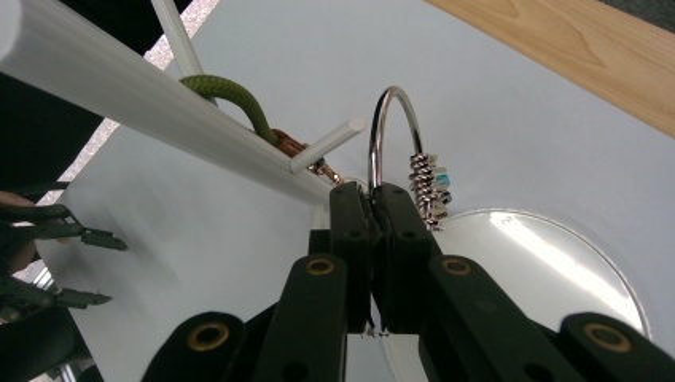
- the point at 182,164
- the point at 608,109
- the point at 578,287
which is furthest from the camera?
the point at 182,164

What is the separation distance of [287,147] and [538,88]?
0.217 metres

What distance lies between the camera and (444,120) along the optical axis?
294mm

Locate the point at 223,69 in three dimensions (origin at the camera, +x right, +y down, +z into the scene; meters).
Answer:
(-0.127, -0.136, 0.387)

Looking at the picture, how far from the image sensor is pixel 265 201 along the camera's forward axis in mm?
338

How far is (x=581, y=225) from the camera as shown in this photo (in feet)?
0.811

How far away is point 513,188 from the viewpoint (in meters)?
0.267

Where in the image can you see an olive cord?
[226,96]

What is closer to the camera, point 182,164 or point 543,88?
point 543,88

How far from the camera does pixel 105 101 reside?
89mm

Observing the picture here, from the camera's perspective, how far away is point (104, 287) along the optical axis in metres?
0.386

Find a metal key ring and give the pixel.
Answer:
[394,132]

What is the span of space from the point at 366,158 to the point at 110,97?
9.39 inches

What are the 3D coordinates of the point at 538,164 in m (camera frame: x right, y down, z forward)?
(0.155, -0.020, 0.264)

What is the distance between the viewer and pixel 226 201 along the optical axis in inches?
13.89

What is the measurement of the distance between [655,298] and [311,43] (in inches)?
13.70

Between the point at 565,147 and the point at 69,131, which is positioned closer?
the point at 565,147

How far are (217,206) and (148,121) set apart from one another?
0.265 meters

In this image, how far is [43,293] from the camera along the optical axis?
0.301 metres
